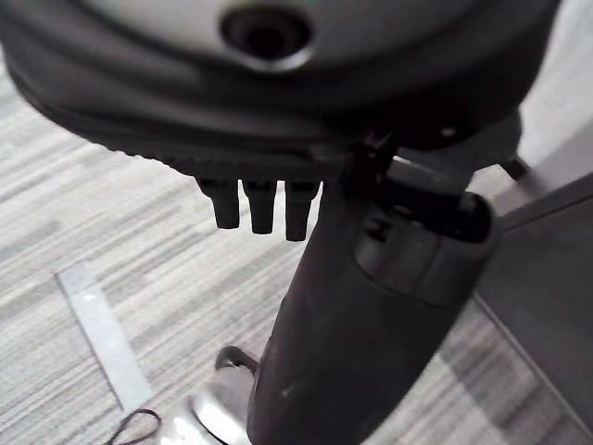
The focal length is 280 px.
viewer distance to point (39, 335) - 572 millimetres
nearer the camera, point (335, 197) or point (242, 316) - point (335, 197)
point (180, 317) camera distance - 599 millimetres
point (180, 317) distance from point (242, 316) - 131 millimetres
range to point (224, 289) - 623 millimetres
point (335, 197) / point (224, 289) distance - 598 millimetres
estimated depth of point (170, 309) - 604 millimetres
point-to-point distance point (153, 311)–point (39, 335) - 227 millimetres
